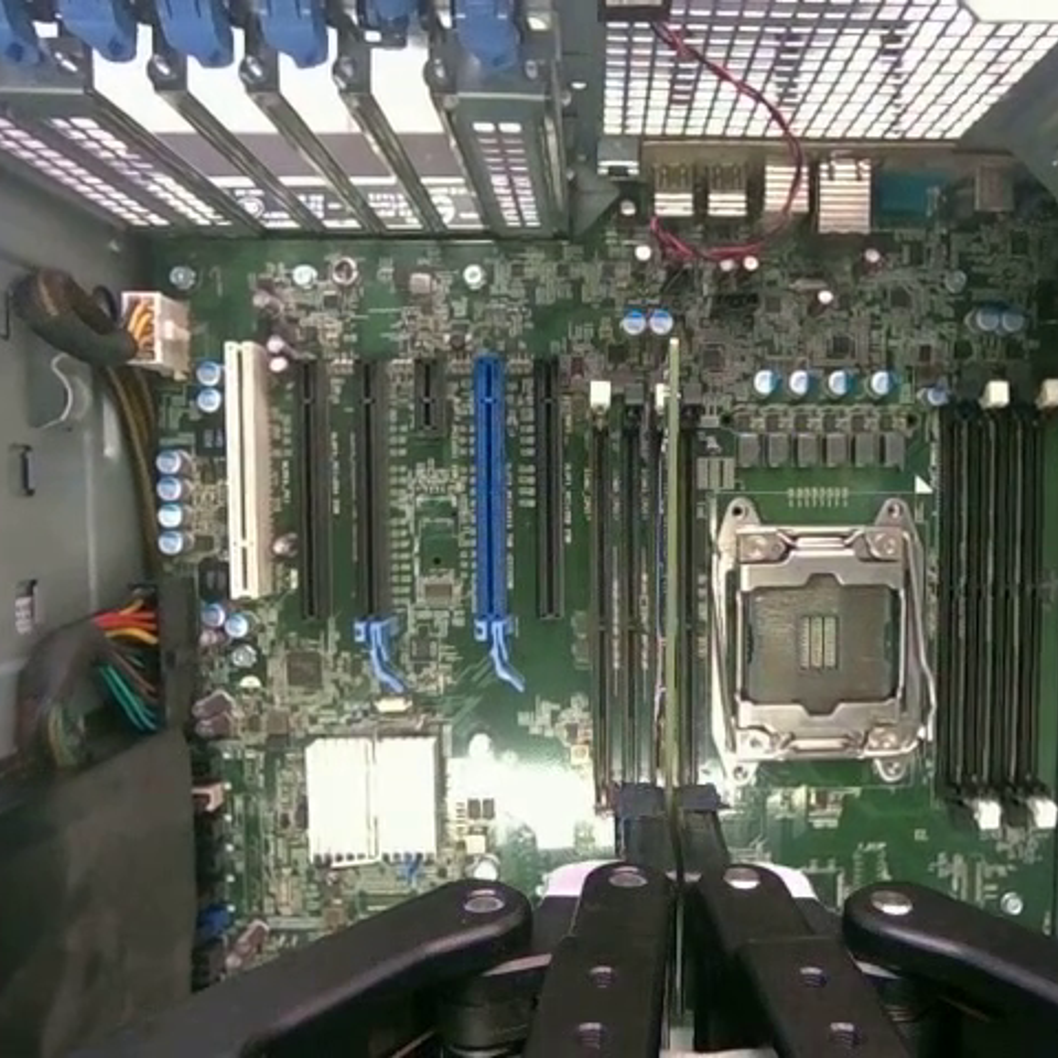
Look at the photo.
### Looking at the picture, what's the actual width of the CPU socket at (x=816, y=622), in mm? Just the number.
76

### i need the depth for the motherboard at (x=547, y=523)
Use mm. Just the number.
305

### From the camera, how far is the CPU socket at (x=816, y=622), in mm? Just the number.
310

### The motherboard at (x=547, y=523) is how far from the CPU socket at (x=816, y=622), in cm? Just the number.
10.2

